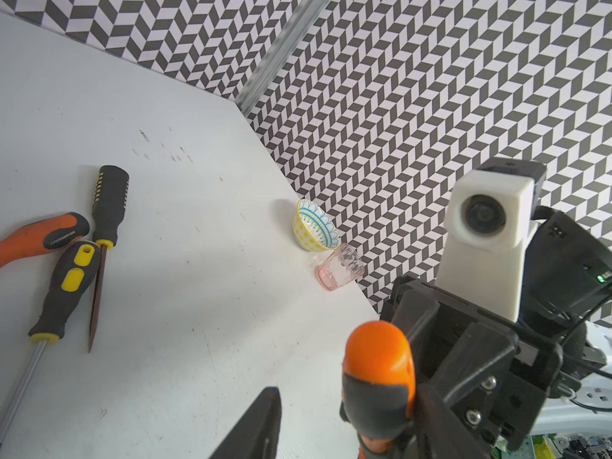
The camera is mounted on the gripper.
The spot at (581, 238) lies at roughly 152mm from the camera.
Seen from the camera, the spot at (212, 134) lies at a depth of 563mm.
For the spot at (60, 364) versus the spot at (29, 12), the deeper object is the spot at (29, 12).
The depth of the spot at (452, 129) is 557mm.
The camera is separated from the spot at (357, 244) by 701mm.
